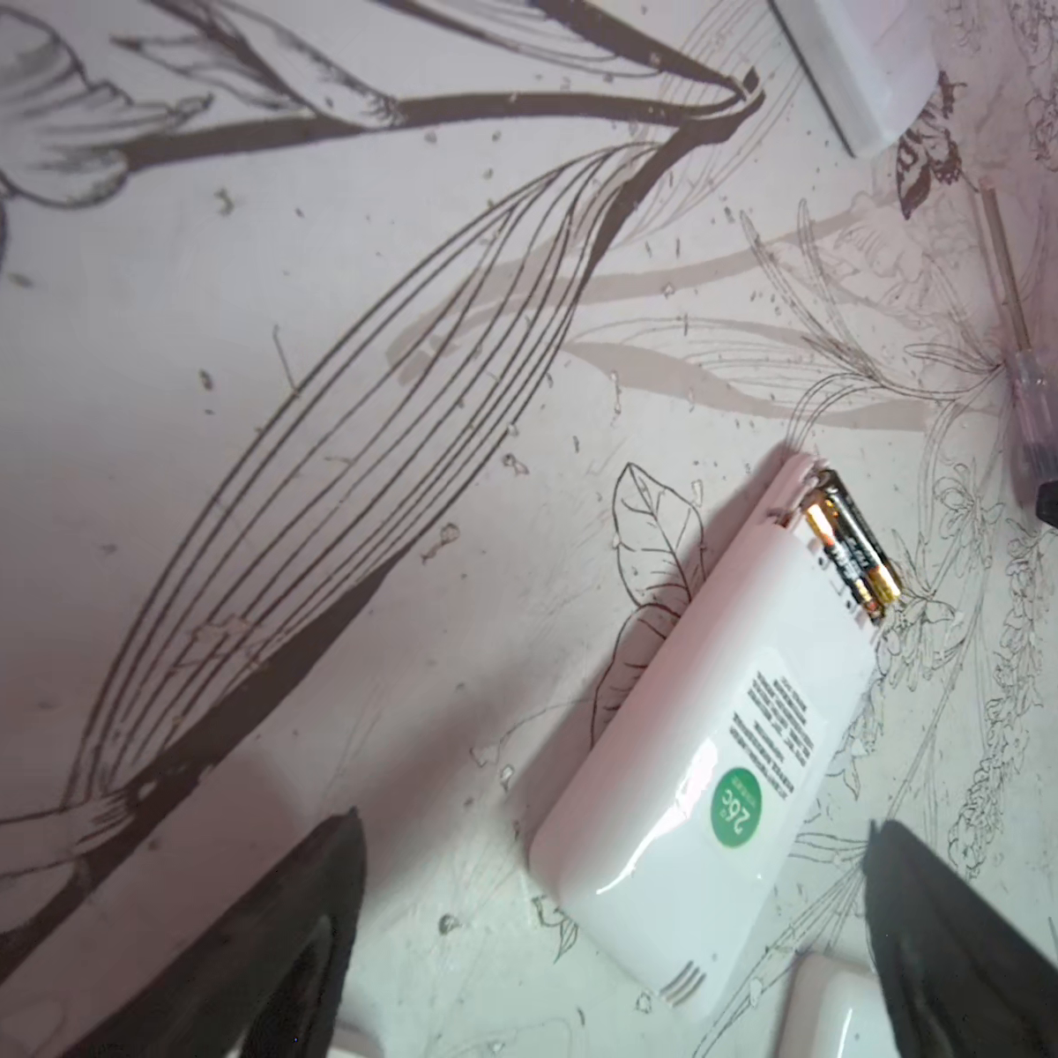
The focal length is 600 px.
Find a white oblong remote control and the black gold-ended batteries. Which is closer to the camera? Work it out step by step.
White oblong remote control: pixel (704, 733), depth ~ 13.2 cm
Black gold-ended batteries: pixel (853, 548), depth ~ 17.0 cm
Depths: 13.2 < 17.0
Answer: white oblong remote control
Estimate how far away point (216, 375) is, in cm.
10.3
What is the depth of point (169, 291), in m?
0.101
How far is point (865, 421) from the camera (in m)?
0.203
